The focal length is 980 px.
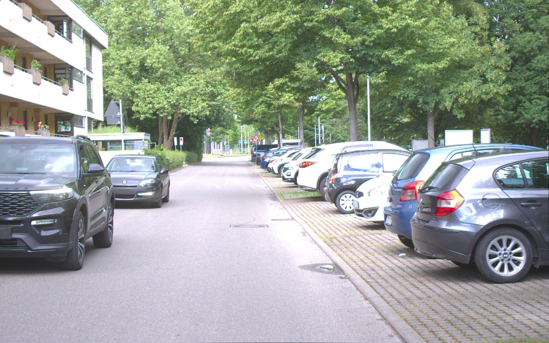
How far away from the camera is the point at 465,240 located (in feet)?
34.5

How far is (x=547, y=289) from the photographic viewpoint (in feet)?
33.7

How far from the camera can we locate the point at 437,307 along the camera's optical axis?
9470mm

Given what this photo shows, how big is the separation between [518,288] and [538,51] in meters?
51.3

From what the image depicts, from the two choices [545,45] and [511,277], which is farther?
[545,45]

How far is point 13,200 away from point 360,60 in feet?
57.9

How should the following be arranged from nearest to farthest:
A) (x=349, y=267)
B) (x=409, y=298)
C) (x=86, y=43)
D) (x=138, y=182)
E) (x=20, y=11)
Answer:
(x=409, y=298) < (x=349, y=267) < (x=138, y=182) < (x=20, y=11) < (x=86, y=43)

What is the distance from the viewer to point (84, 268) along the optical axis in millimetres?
12651

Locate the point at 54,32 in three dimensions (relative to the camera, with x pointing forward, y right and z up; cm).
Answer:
(4830, -1077, 664)

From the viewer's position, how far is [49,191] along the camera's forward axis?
12241 millimetres

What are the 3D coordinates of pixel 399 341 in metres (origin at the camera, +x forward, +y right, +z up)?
(8.07, 1.04, -1.42)

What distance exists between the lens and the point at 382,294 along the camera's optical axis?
10430mm

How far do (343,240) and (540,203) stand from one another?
6.58 meters

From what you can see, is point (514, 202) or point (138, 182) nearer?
point (514, 202)

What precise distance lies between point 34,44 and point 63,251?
1464 inches

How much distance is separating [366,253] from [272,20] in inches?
591

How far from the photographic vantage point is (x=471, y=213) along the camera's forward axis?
10.5m

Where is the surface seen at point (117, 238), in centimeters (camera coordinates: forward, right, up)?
(1556, -247, -112)

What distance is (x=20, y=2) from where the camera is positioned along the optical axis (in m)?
48.2

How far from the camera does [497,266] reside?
412 inches

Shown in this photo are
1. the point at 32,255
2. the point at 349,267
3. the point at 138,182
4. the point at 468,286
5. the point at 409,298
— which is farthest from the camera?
the point at 138,182

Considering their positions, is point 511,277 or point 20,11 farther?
point 20,11

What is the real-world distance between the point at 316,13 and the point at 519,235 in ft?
62.1
